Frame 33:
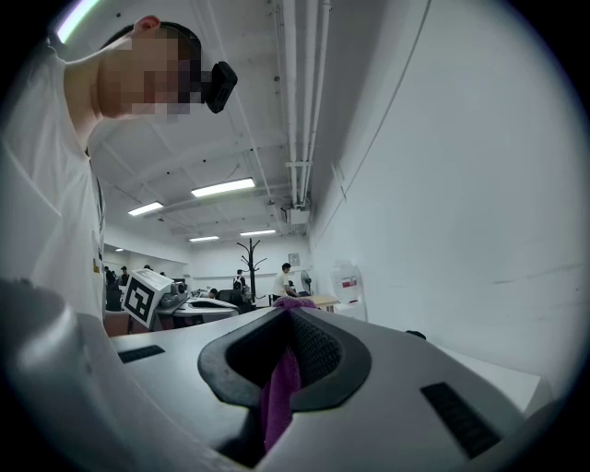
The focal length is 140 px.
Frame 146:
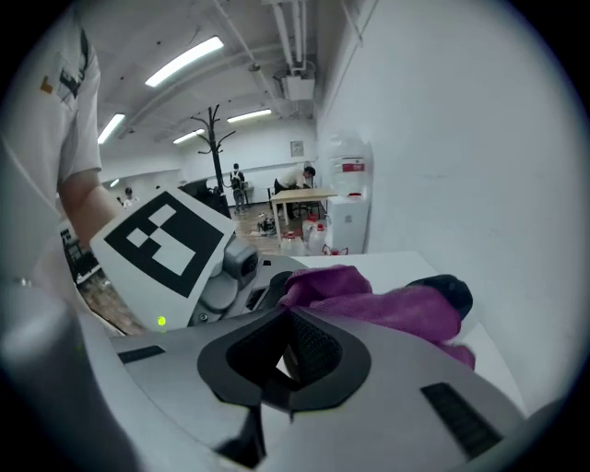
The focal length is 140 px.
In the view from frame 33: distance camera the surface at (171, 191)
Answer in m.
2.94 m
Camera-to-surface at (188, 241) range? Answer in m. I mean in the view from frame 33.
5.27 m
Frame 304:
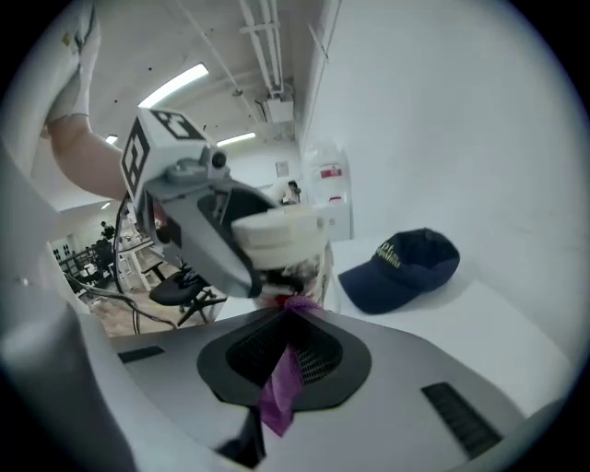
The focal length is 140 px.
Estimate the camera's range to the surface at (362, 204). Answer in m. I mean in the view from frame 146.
0.96 m
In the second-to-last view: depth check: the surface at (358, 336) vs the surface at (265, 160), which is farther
the surface at (265, 160)
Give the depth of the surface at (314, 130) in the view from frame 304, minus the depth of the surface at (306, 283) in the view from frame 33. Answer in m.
-2.73 m
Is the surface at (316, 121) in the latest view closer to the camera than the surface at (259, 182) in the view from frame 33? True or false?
true
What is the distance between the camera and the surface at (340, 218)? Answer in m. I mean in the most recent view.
1.07 m
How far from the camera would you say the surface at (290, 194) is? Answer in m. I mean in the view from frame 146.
2.10 m
